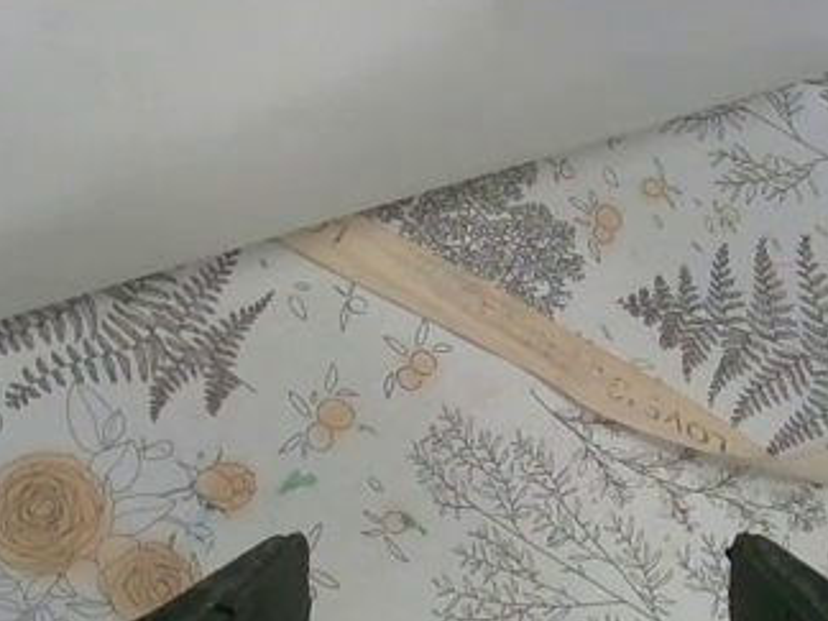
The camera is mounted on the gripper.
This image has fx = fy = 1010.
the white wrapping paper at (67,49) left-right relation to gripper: Left.
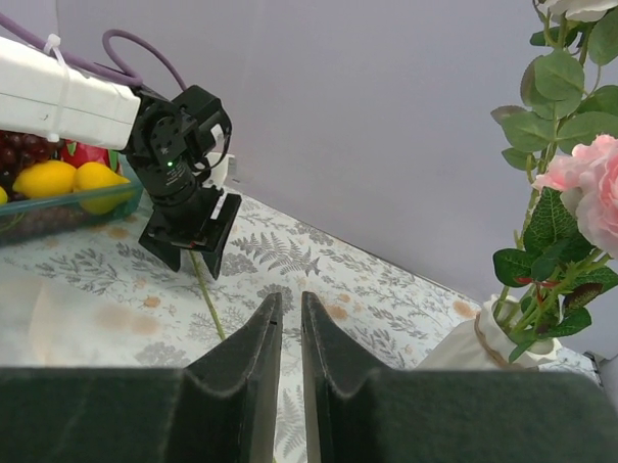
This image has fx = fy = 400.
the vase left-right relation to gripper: Right.
